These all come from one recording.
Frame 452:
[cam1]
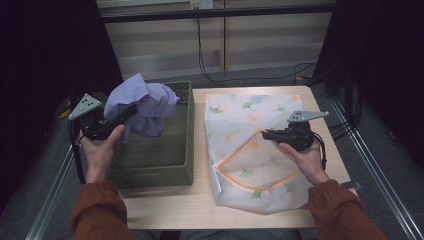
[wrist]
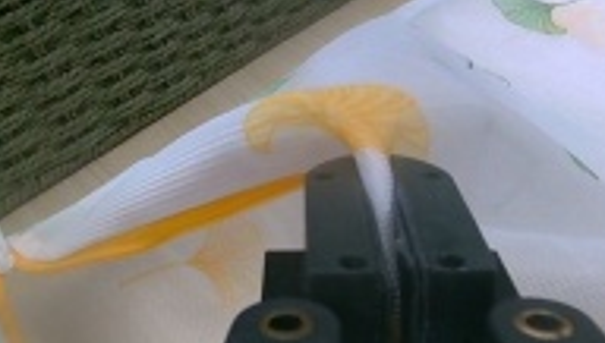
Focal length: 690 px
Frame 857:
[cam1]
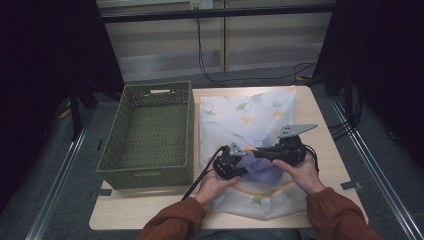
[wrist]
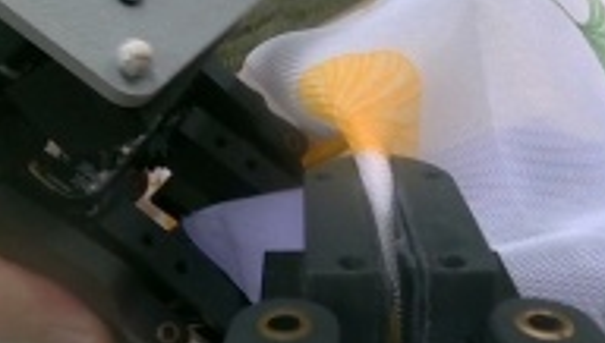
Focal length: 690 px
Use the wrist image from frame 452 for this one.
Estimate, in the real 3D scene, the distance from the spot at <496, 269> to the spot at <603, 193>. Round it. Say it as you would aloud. Nine inches
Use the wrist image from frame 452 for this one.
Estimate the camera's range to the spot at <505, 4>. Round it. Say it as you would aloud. Fifteen inches
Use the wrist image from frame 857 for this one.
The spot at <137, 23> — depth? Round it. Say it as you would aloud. Four inches
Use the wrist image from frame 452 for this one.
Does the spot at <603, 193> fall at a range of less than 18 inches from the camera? Yep
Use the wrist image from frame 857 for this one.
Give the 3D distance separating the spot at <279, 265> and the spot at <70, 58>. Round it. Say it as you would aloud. Two inches
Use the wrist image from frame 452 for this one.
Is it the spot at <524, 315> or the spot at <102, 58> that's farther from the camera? The spot at <102, 58>
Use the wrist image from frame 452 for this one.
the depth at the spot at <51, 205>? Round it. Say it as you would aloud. Thirteen inches
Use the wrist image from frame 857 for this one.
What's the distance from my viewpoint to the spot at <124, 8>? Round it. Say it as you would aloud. Four inches
